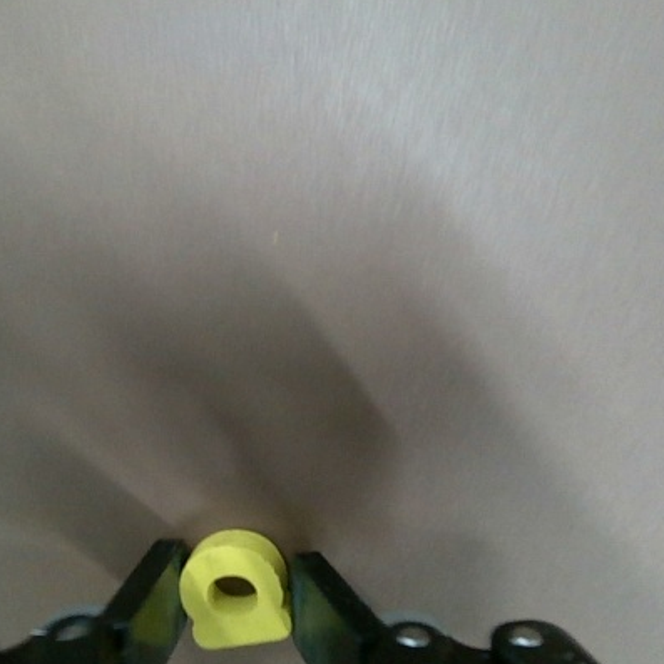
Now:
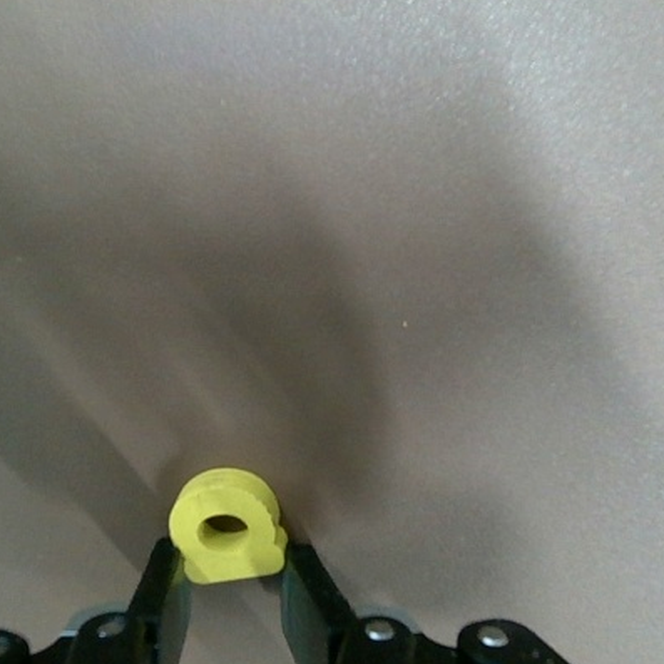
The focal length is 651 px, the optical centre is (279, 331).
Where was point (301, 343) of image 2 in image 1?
[181, 272]
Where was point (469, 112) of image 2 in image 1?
[307, 38]
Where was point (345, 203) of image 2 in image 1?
[206, 131]
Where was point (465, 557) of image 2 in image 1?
[365, 483]
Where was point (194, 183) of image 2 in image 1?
[68, 124]
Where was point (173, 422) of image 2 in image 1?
[65, 365]
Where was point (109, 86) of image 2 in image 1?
out of view
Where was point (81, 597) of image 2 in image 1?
out of view
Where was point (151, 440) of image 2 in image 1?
[46, 387]
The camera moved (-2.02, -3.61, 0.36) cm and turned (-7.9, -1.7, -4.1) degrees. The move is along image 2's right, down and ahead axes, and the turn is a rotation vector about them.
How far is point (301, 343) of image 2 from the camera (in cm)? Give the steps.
In image 1: (181, 272)
Lens distortion: small
Corrected for the turn = (181, 272) rotated by (7.9, 1.7, 4.1) degrees = (206, 174)
Parallax in y = 174 - 343 = -169 px
Pixels from centre = 174 - 331 = -157 px
Depth = (focal length * move down - pixels from centre * move ahead) / parallax = (651 * (-3.61) - (-157) * 0.36) / (-169) = (-2350.11 - (-56.52)) / (-169) = -2293.59 / (-169) = 13.6 cm
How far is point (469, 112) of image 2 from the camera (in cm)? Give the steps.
In image 1: (307, 38)
Lens distortion: small
Corrected for the turn = (307, 38) rotated by (7.9, 1.7, 4.1) degrees = (355, -75)
Parallax in y = -75 - 112 = -187 px
Pixels from centre = -75 - 331 = -406 px
Depth = (focal length * move down - pixels from centre * move ahead) / parallax = (651 * (-3.61) - (-406) * 0.36) / (-187) = (-2350.11 - (-146.16)) / (-187) = -2203.95 / (-187) = 11.8 cm
